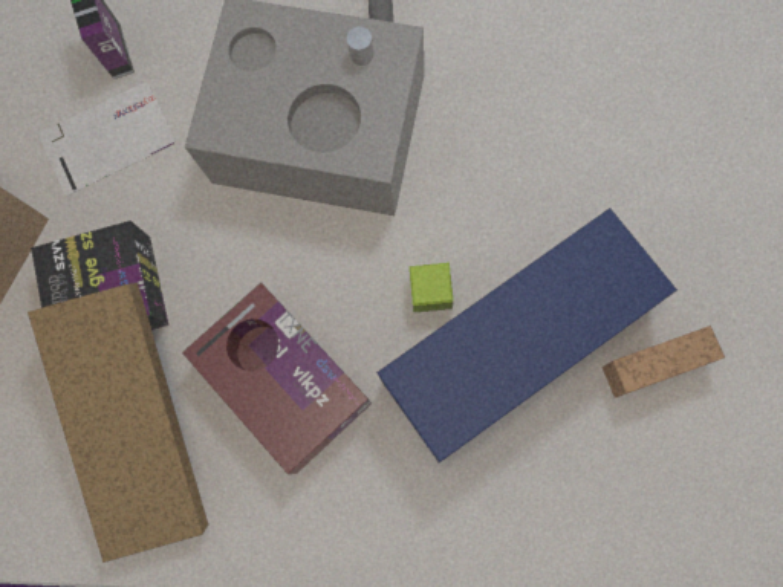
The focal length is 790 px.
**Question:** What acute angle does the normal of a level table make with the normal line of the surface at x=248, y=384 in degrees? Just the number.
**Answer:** 0

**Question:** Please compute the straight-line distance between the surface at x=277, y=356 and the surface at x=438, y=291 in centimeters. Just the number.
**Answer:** 10.9

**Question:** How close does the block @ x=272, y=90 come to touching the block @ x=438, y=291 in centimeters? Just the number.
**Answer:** 4.3

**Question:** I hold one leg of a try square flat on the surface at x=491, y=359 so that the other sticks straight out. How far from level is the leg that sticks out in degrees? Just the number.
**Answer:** 90

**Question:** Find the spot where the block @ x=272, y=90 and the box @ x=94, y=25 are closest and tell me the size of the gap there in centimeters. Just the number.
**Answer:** 7.6

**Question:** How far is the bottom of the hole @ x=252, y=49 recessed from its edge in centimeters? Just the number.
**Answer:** 0.7

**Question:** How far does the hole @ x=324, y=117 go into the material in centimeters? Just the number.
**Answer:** 1.2

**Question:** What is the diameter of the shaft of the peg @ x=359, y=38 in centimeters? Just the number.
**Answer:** 1.5

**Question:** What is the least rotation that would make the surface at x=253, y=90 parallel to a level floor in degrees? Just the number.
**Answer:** 0

